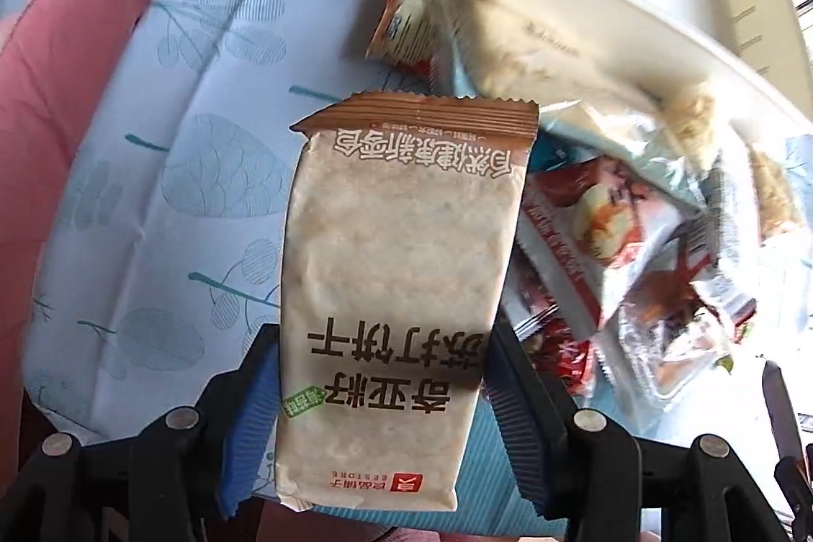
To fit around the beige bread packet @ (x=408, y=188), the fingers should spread 5.5 cm.
